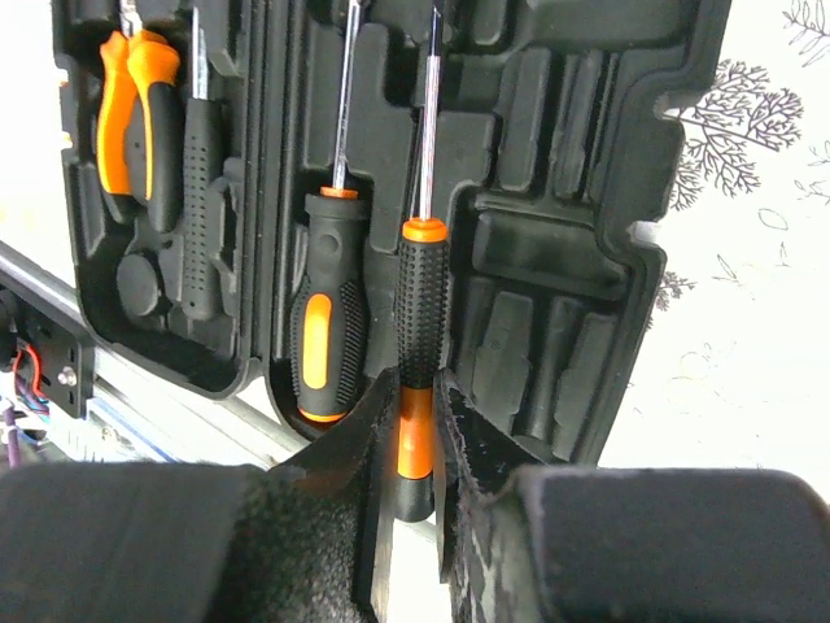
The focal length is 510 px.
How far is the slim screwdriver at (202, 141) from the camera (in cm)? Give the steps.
True size ≈ 12.9 cm
Edges: (201, 319), (204, 40)
Apparent size = √((204 − 201)² + (319 − 40)²) = 279 px
Distance from the camera = focal length × true size ÷ apparent size = 510 × 12.9 ÷ 279 = 23.6 cm
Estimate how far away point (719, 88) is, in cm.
15.1
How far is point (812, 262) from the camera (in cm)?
14.7
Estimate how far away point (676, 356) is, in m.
0.169
